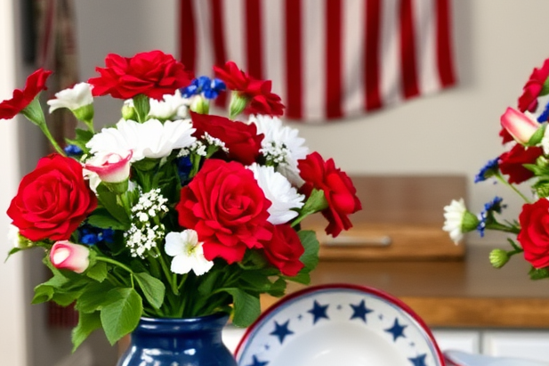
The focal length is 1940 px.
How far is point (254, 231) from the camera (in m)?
1.397
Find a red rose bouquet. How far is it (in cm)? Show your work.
Location: (172, 197)
Opposite edges: (15, 194), (357, 199)
Apparent size = sqrt((357 - 15)**2 + (199 - 194)**2) = 342 px
True size ~ 25.5 cm
Distance from the camera = focal length * true size / apparent size = 1940 * 25.5 / 342 = 144.6 cm
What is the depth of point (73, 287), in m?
1.450
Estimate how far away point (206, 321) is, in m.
1.492
